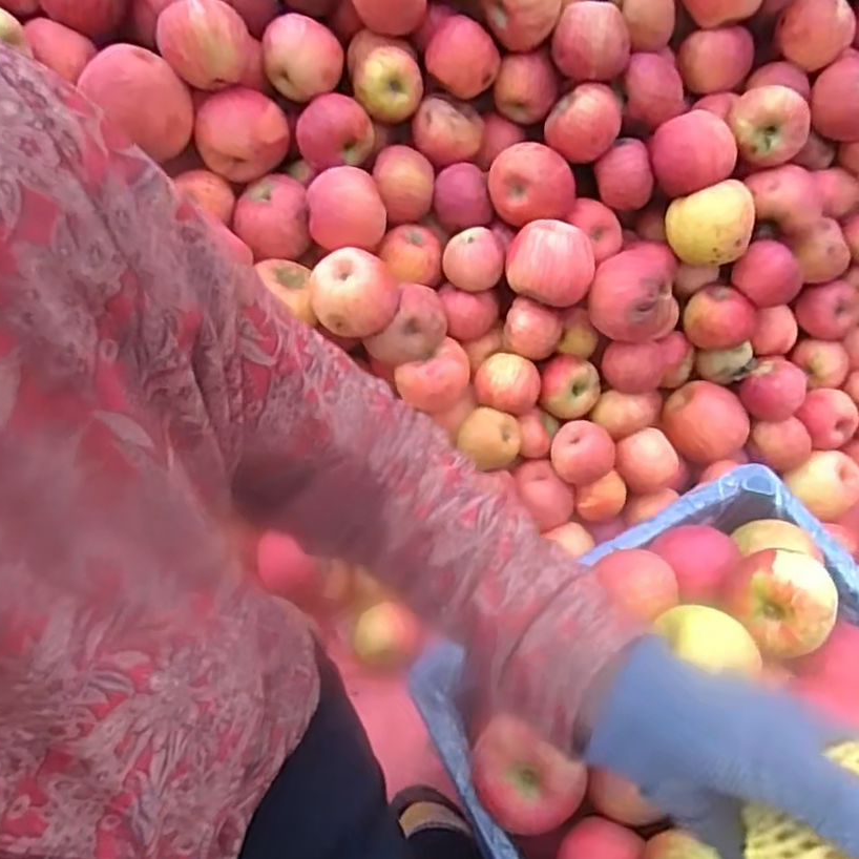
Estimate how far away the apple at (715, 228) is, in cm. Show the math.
Opposite edges: (664, 221), (755, 221)
Real size ≈ 9.8 cm
Size in pixels = 755 − 664 = 91 px
Focal length ≈ 710 px
Distance = focal length × real size / size in pixels = 710 × 9.8 / 91 = 76.5 cm
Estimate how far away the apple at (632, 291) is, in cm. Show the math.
Opposite edges: (633, 249), (633, 344)
Real size ≈ 9.9 cm
Size in pixels = 344 − 249 = 95 px
Distance = focal length × real size / size in pixels = 710 × 9.9 / 95 = 74.0 cm
